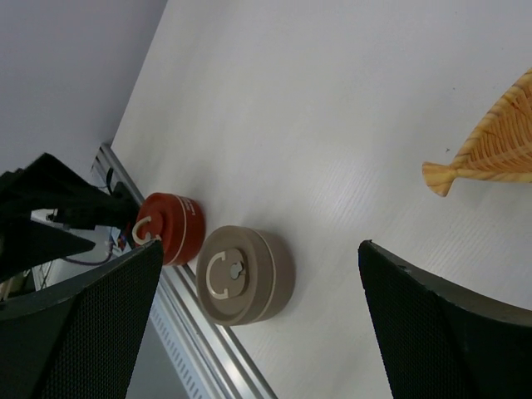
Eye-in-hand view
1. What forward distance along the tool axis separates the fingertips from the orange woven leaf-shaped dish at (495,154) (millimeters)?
106 millimeters
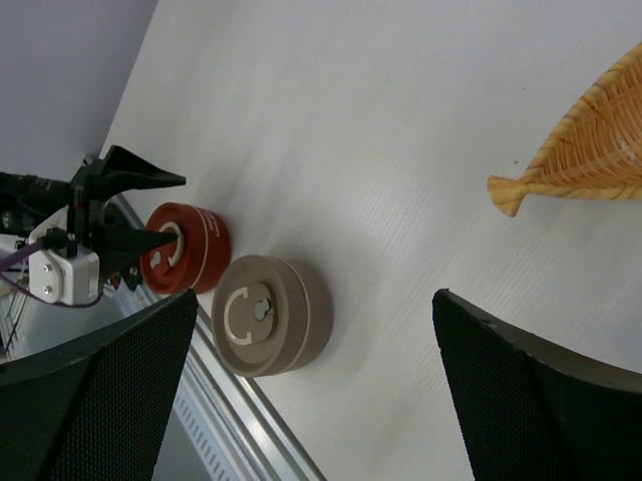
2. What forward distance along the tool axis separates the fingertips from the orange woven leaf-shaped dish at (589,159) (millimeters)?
123 millimeters
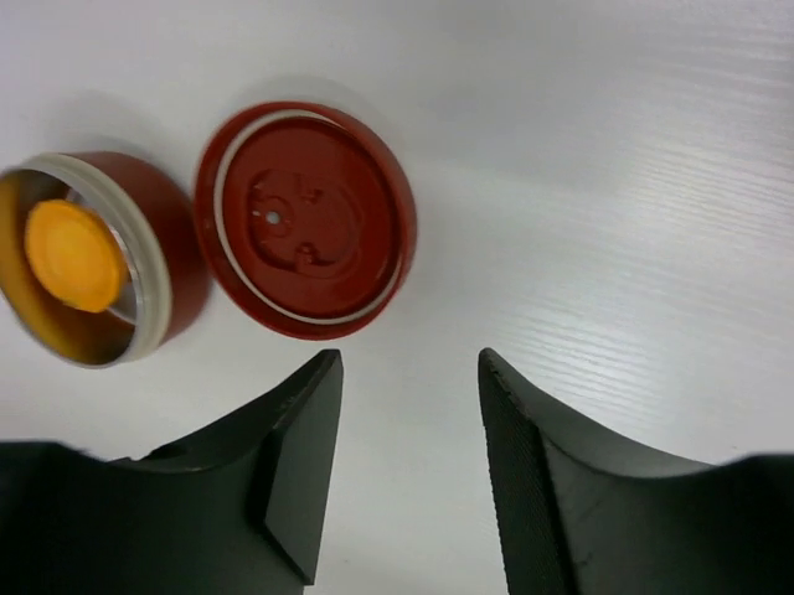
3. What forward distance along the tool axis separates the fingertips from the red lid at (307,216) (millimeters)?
104 millimeters
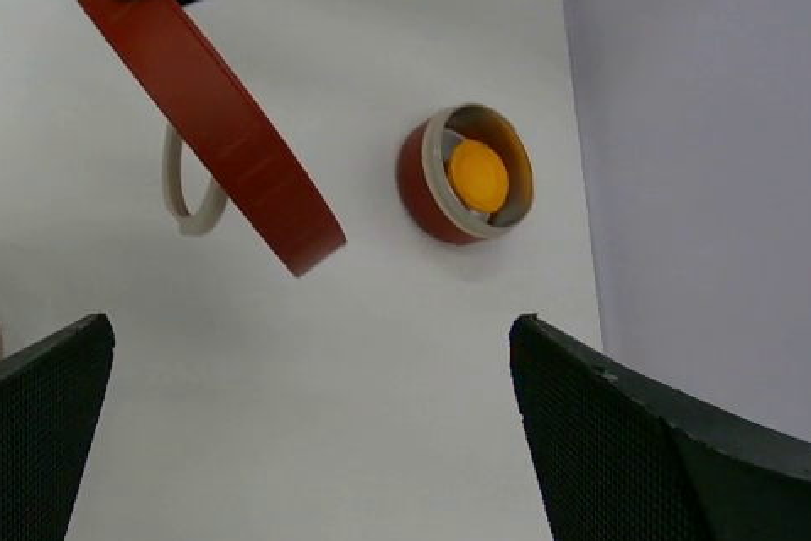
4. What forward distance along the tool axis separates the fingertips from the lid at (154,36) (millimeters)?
67 millimeters
